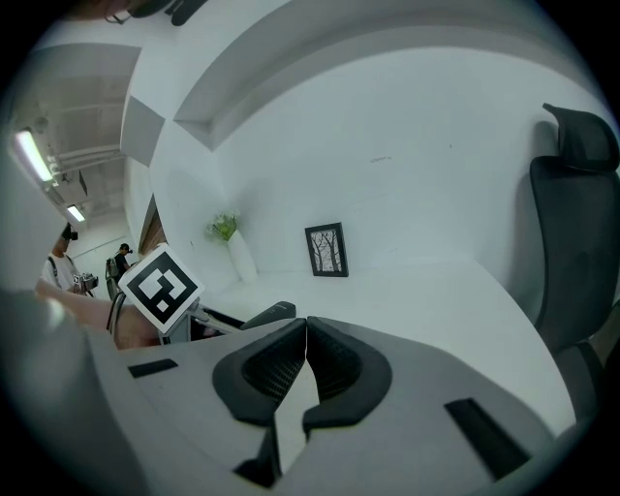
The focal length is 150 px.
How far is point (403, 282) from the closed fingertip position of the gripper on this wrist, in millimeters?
295

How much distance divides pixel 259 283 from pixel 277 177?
364 millimetres

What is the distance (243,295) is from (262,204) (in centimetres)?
31.2

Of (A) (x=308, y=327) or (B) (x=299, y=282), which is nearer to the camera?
(A) (x=308, y=327)

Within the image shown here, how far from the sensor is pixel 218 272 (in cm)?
49.4

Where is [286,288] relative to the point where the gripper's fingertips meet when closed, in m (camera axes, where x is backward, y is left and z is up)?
(-0.322, 0.066, -0.081)

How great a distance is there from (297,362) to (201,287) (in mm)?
121

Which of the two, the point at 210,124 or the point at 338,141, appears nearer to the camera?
the point at 338,141

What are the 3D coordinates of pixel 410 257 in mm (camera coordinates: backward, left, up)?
(-340, -262, -35)

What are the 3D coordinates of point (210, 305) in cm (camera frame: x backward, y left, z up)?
(-41.9, 33.8, -21.0)

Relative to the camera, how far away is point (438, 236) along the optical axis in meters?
0.295

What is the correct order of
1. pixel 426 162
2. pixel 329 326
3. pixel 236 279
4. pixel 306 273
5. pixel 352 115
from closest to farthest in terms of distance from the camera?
pixel 329 326 → pixel 426 162 → pixel 352 115 → pixel 306 273 → pixel 236 279

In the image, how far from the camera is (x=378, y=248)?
36.9 centimetres

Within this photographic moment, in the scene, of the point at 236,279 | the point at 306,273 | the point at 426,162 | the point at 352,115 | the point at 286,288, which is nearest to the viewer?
the point at 426,162

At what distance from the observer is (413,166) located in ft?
0.898

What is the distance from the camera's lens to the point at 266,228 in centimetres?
49.8

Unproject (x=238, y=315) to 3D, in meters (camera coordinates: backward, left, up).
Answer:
(-0.347, 0.191, -0.191)

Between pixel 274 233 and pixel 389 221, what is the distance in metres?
0.357

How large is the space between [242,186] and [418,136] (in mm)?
553

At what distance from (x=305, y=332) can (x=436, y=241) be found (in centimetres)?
38.8

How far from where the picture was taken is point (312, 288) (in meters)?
0.395

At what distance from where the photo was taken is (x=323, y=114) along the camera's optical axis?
1.010ft

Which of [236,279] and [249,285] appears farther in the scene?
[236,279]

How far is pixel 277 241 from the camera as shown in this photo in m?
0.498

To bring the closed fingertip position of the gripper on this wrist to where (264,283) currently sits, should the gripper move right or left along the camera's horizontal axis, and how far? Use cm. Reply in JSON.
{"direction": "left", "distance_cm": 15.1}

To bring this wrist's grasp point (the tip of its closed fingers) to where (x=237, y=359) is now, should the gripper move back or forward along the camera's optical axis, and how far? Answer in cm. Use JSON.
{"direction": "back", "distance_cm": 5.8}

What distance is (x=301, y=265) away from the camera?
1.596 feet
